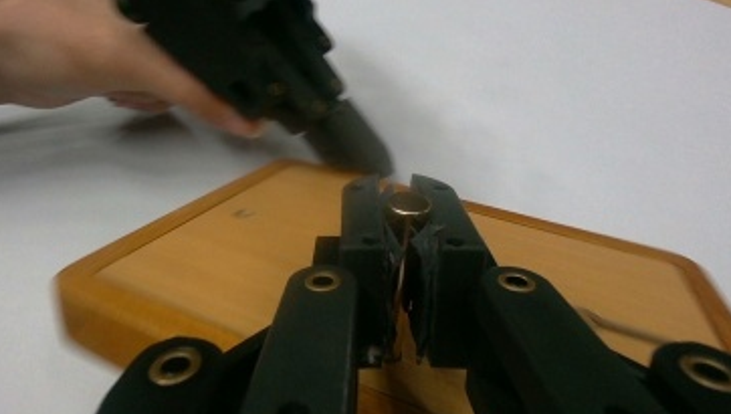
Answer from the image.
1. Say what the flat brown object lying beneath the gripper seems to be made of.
Wood
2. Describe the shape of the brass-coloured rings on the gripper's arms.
They are round, like small circles with a hole in the middle.
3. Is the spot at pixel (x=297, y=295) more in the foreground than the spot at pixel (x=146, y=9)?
Yep.
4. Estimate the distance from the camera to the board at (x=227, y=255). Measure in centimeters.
11.2 cm.
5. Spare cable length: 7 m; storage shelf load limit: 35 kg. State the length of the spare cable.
7 m
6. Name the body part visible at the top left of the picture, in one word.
Hand
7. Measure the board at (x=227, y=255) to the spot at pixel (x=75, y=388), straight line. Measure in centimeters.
9.6 cm.
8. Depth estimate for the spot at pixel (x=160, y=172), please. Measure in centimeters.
22.5 cm.
